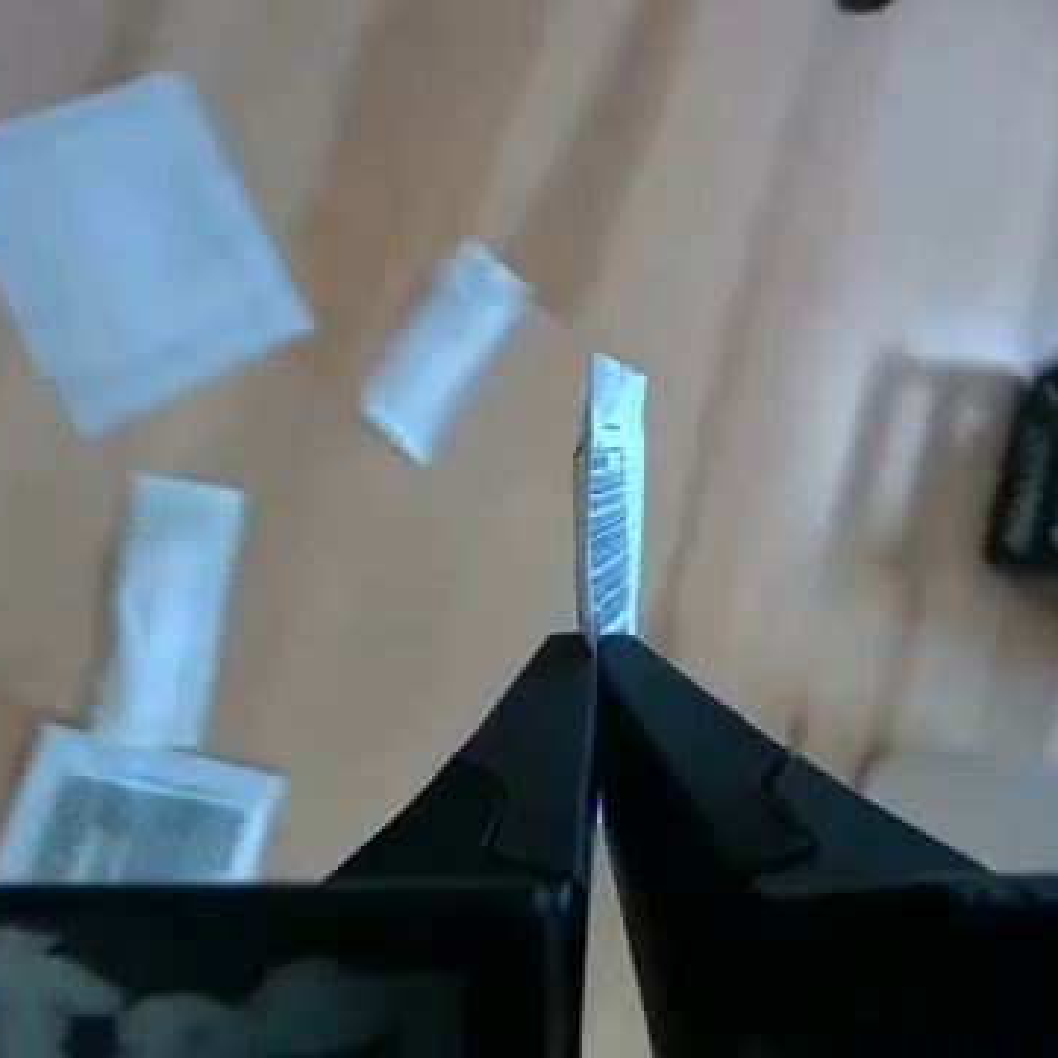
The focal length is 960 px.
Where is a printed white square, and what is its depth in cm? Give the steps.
Pixel: (92, 192)
Edge pixels: (47, 109), (189, 383)
Size in the image = √((189 − 47)² + (383 − 109)²) = 309 px
Physical size ≈ 6.5 cm
Distance from the camera = focal length × physical size ÷ size in the image = 960 × 6.5 ÷ 309 = 20.2 cm
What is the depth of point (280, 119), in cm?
23.2
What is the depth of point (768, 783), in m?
0.070
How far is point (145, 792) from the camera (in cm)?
21.4
